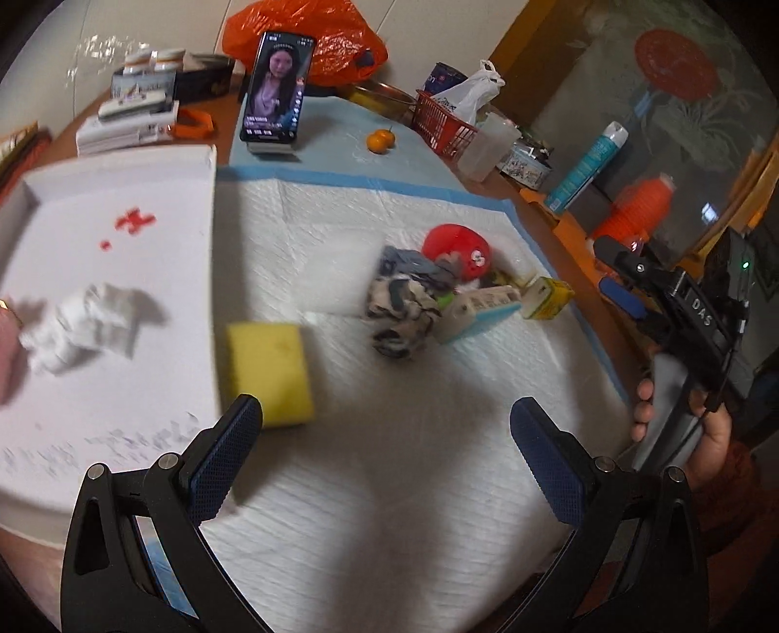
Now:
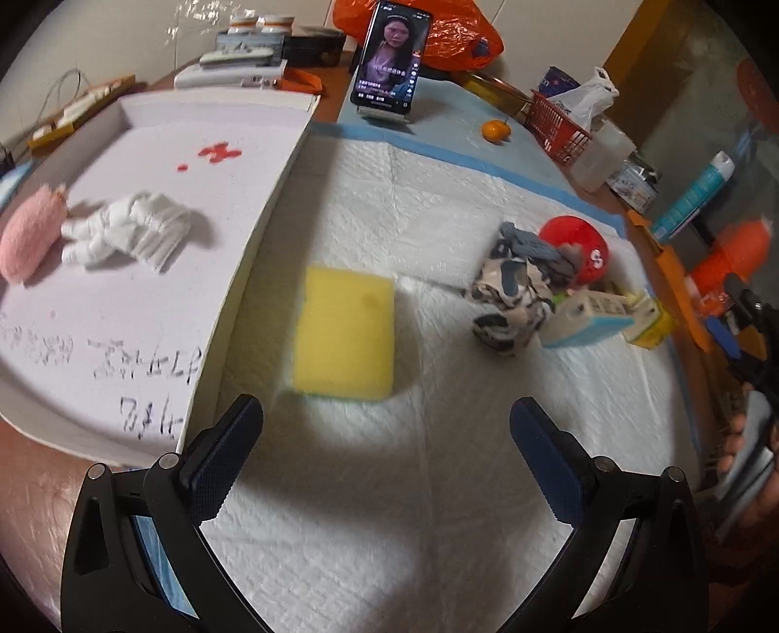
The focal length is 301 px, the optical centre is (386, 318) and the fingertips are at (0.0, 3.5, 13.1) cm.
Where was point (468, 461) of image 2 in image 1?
[394, 452]
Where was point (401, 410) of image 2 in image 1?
[326, 425]
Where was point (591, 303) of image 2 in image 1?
[473, 303]
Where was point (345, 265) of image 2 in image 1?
[256, 313]
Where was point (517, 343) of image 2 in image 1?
[412, 349]
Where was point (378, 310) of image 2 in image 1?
[289, 351]
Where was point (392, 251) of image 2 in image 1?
[293, 292]
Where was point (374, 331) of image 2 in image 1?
[289, 369]
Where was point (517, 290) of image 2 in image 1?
[404, 305]
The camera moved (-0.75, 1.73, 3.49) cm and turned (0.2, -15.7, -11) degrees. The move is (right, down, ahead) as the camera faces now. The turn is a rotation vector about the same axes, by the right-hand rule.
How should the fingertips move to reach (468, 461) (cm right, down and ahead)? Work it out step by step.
In image 1: (394, 452)
Lens distortion: too large to triangulate
Depth by eye ≈ 14.3 cm
Right of the camera ≈ 4.4 cm
Down from the camera ≈ 7.7 cm
Offset = (right, down, depth) − fingertips = (4.4, 7.7, 14.3) − (0.0, 3.5, 13.1) = (4.4, 4.2, 1.2) cm
Between the fingers? no
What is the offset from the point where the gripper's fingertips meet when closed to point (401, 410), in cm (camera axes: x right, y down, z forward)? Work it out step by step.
In image 1: (326, 425)
Lens distortion: too large to triangulate
Depth by eye ≈ 14.7 cm
Right of the camera ≈ 0.8 cm
Down from the camera ≈ 4.7 cm
Offset = (right, down, depth) − fingertips = (0.8, 4.7, 14.7) − (0.0, 3.5, 13.1) = (0.8, 1.2, 1.6) cm
Between the fingers? maybe
